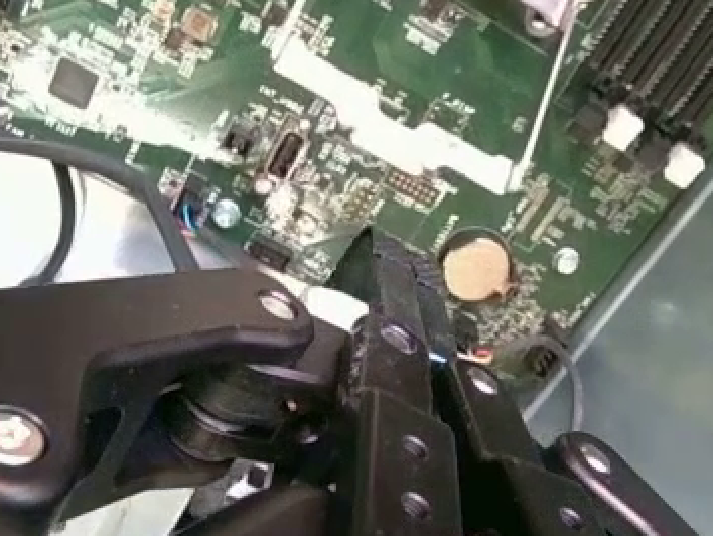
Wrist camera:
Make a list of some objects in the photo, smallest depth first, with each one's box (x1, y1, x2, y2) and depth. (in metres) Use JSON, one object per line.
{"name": "black square chip", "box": [48, 56, 99, 109], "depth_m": 0.214}
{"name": "black cable", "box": [500, 334, 586, 431], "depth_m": 0.237}
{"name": "black cable", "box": [197, 222, 264, 270], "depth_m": 0.239}
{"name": "black cable", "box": [20, 161, 77, 286], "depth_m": 0.240}

